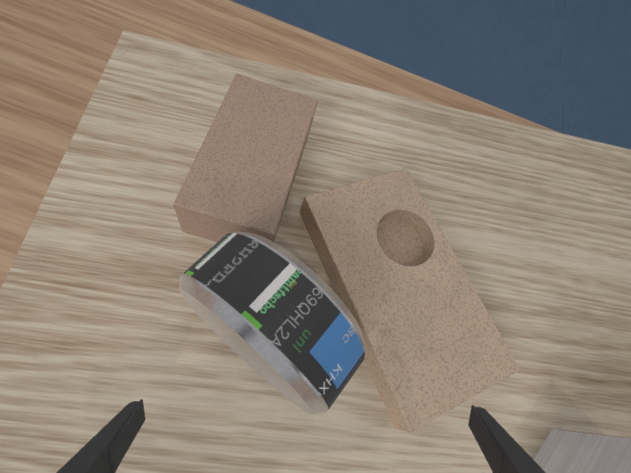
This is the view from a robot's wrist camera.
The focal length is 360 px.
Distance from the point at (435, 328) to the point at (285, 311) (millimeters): 111 millimetres
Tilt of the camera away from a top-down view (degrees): 26 deg
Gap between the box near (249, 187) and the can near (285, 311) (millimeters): 12 millimetres
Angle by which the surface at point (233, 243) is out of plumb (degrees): 44 deg
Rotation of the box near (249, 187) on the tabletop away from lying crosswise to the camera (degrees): 76 deg
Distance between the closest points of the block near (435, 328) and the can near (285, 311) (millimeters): 17 millimetres
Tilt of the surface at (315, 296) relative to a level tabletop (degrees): 10 deg
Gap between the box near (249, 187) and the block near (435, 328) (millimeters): 10 millimetres
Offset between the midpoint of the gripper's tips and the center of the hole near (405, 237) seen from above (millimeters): 117 millimetres
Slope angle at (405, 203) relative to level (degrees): 0 deg
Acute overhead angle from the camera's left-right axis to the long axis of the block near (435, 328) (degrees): 67 deg
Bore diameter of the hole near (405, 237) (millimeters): 37 millimetres
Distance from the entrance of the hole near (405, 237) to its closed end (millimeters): 14 millimetres
